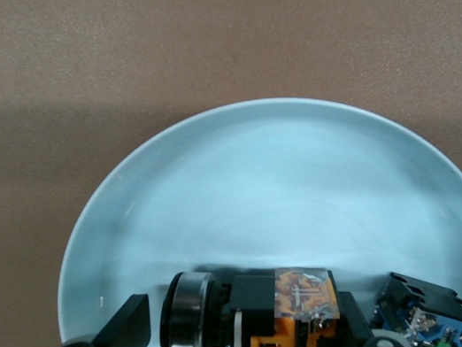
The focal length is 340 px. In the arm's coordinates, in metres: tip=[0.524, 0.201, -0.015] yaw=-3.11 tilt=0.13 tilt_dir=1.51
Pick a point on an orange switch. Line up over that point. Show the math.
Orange switch: at (279, 322)
Spot straight below the gripper: (243, 302)
Offset right in the image ≈ 0.017 m
Offset up in the image ≈ 0.016 m (measured parallel to the ground, though from here the point appears below the landing spot)
Image right, in the arm's axes = (cos(yaw), sin(yaw)) = (cos(-3.11), sin(-3.11)) = (-1.000, -0.032)
Image up, in the arm's axes = (-sin(yaw), cos(yaw)) = (0.032, -1.000)
Move = offset right · image right + offset up · image up = 0.017 · (-1.000, -0.032) + 0.016 · (0.032, -1.000) = (-0.016, -0.017) m
Goal = tip + move = (0.524, 0.201) + (-0.016, -0.017) = (0.508, 0.184) m
Length of the move = √((-0.016)² + (-0.017)²) = 0.023 m
Lined up already (within 0.02 m)? 0.023 ≥ 0.02, so no
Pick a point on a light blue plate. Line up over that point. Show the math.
Light blue plate: at (280, 177)
Spot straight below the gripper: (243, 302)
Offset right in the image ≈ 0.018 m
Offset up in the image ≈ 0.062 m
Image right, in the arm's axes = (cos(yaw), sin(yaw)) = (cos(-3.11), sin(-3.11)) = (-1.000, -0.032)
Image up, in the arm's axes = (-sin(yaw), cos(yaw)) = (0.032, -1.000)
Move = offset right · image right + offset up · image up = 0.018 · (-1.000, -0.032) + 0.062 · (0.032, -1.000) = (-0.016, -0.063) m
Goal = tip + move = (0.524, 0.201) + (-0.016, -0.063) = (0.508, 0.138) m
Length of the move = √((-0.016)² + (-0.063)²) = 0.065 m
Lined up already (within 0.02 m)? 0.065 ≥ 0.02, so no
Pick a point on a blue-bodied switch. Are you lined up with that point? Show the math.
Blue-bodied switch: at (432, 319)
Spot straight below the gripper: (243, 302)
Offset right in the image ≈ 0.075 m
Offset up in the image ≈ 0.012 m (measured parallel to the ground, though from here the point appears below the landing spot)
Image right, in the arm's axes = (cos(yaw), sin(yaw)) = (cos(-3.11), sin(-3.11)) = (-1.000, -0.032)
Image up, in the arm's axes = (-sin(yaw), cos(yaw)) = (0.032, -1.000)
Move = offset right · image right + offset up · image up = 0.075 · (-1.000, -0.032) + 0.012 · (0.032, -1.000) = (-0.075, -0.014) m
Goal = tip + move = (0.524, 0.201) + (-0.075, -0.014) = (0.449, 0.187) m
Length of the move = √((-0.075)² + (-0.014)²) = 0.076 m
Lined up (within 0.02 m)? 0.076 ≥ 0.02, so no
